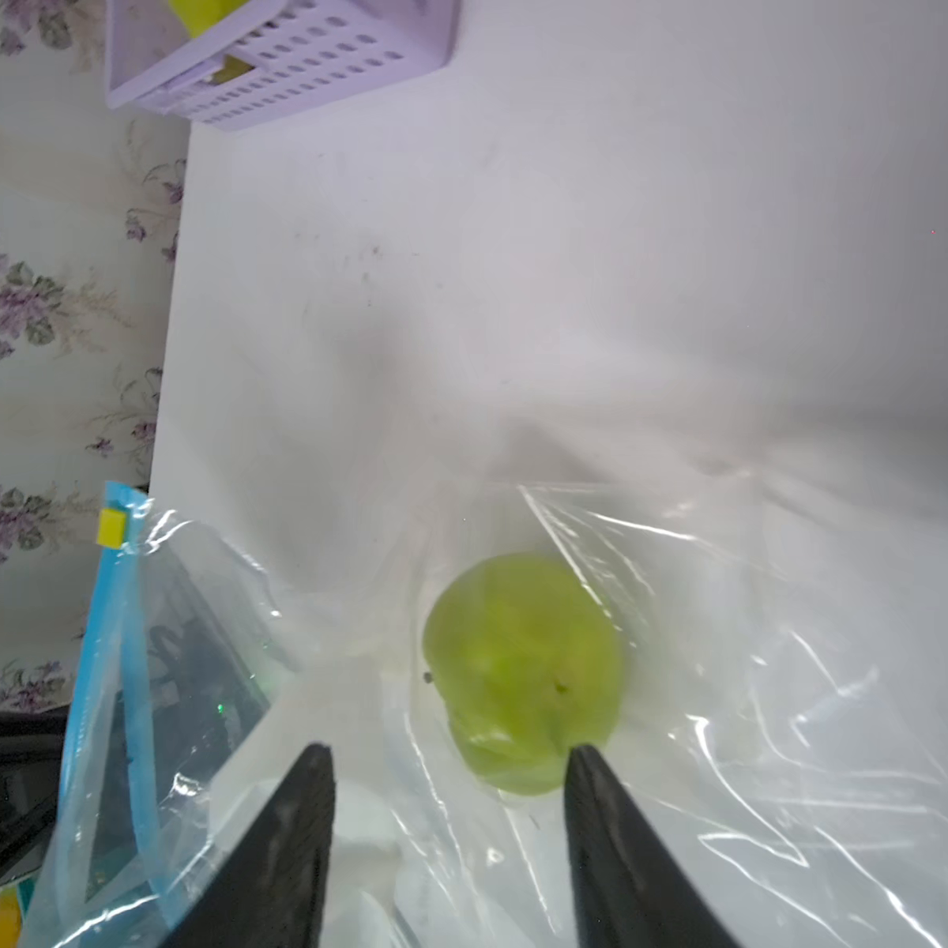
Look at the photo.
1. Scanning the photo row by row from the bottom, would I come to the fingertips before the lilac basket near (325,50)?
Yes
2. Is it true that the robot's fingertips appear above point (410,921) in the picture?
Yes
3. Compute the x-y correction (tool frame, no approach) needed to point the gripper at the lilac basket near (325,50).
Left 54 mm, up 140 mm
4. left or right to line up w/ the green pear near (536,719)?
Right
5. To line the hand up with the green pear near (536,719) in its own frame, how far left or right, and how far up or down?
Right 29 mm, down 44 mm
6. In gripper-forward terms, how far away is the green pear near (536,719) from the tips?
49 mm
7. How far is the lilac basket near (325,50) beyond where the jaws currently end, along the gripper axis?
236 mm
